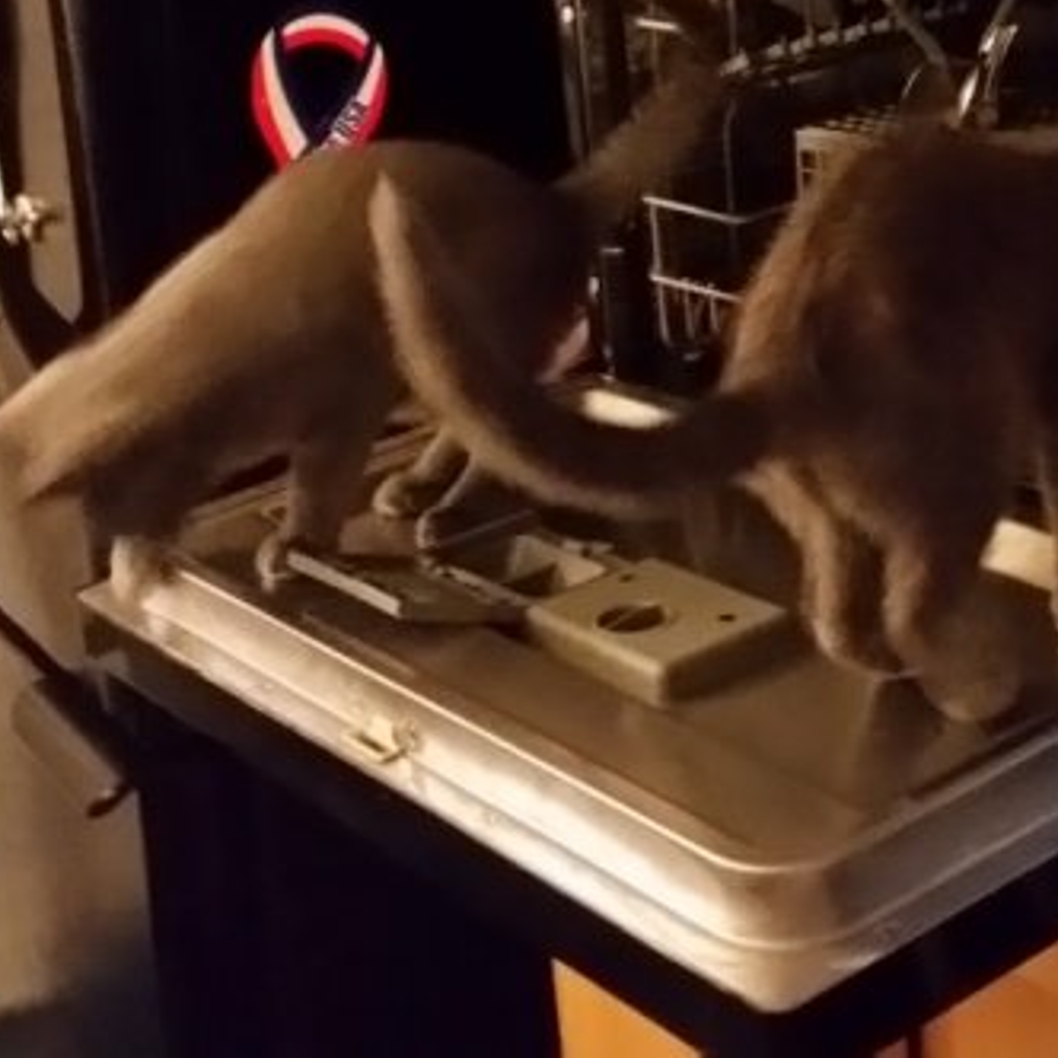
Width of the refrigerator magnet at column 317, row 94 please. roughly 0.09 meters
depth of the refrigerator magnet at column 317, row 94 2.41 meters.
